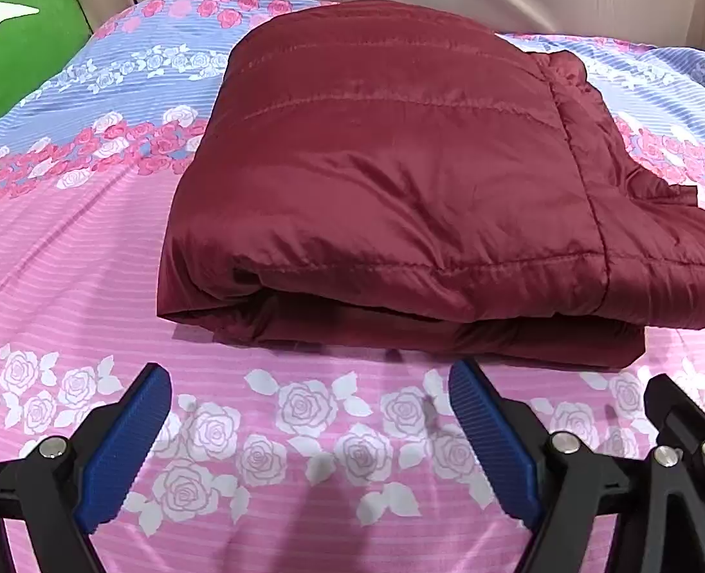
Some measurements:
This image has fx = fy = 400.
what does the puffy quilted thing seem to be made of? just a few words shiny padded synthetic fabric
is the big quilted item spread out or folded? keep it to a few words folded into a bundle
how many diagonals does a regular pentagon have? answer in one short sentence a regular pentagon has five diagonals.
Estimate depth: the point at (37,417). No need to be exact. 13 cm
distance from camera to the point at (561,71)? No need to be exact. 22 cm
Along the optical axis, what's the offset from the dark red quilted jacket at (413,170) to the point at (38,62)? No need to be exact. 27 cm
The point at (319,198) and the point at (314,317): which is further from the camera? the point at (314,317)
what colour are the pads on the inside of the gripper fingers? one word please blue
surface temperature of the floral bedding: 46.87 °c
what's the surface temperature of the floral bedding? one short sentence the floral bedding's surface temperature is 46.87 °c.
